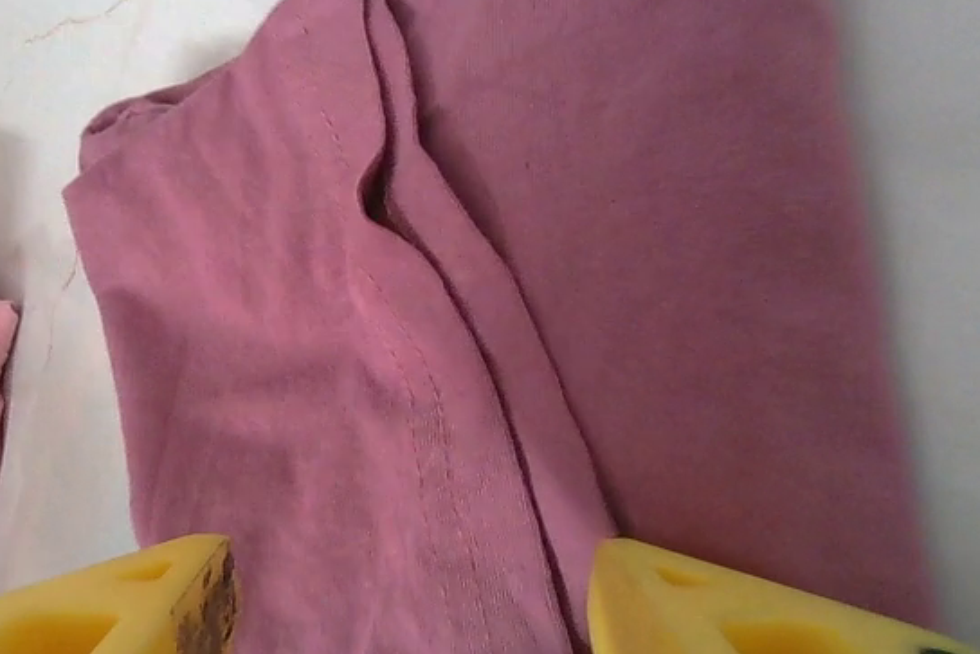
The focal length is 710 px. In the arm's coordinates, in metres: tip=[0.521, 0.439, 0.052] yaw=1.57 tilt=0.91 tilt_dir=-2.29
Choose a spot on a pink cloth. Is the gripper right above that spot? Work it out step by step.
Pink cloth: pixel (489, 256)
Spot straight below the gripper: (503, 543)
Gap right in the picture ~ -0.003 m
Gap up in the picture ~ 0.045 m
Picture right, in the arm's axes = (cos(yaw), sin(yaw)) = (cos(1.57), sin(1.57)) = (0.001, 1.000)
Picture up, in the arm's axes = (-sin(yaw), cos(yaw)) = (-1.000, 0.001)
Move = gap right * picture right + gap up * picture up = -0.003 * (0.001, 1.000) + 0.045 * (-1.000, 0.001) = (-0.045, -0.003) m
Target = tip + move = (0.521, 0.439) + (-0.045, -0.003) = (0.476, 0.436) m
Distance to move = sqrt((-0.045)**2 + (-0.003)**2) = 0.045 m
Lined up (within 0.02 m)? 0.045 >= 0.02, so no
